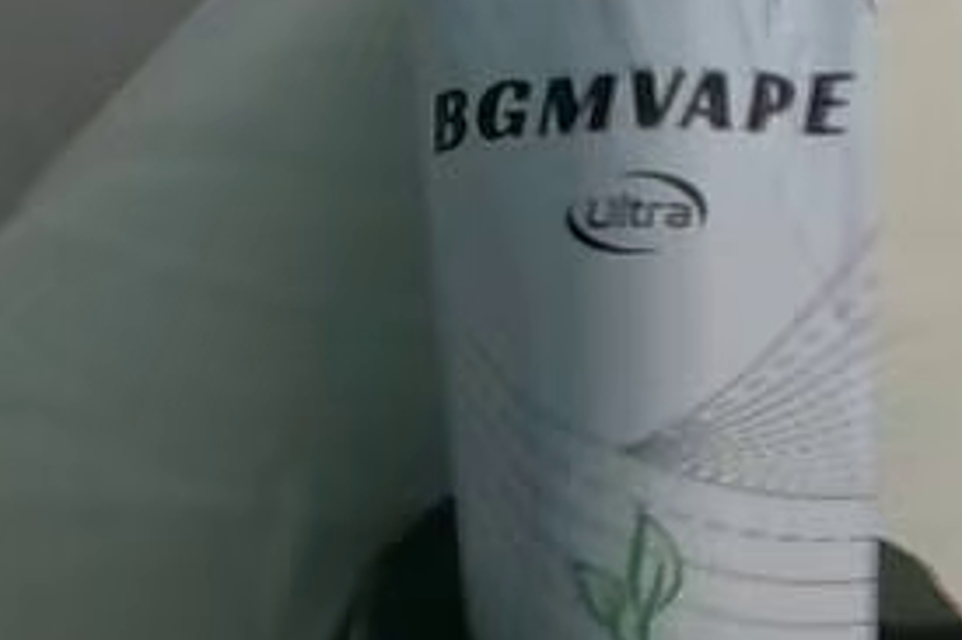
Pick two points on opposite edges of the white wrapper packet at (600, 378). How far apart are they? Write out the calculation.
Actual size: about 2.2 cm
Edge pixels: (448, 381), (871, 373)
Size in the image = sqrt((871 - 448)^2 + (381 - 373)^2) = 423 px
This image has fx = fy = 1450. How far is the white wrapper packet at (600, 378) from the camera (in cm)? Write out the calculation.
Depth = focal length * actual size / size in the image = 1450 * 2.2 / 423 = 7.5 cm
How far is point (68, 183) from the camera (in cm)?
12.9
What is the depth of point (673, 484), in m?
0.070
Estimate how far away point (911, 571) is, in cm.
8.9
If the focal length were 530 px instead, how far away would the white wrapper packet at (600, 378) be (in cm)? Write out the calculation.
Depth = focal length * actual size / size in the image = 530 * 2.2 / 423 = 2.8 cm
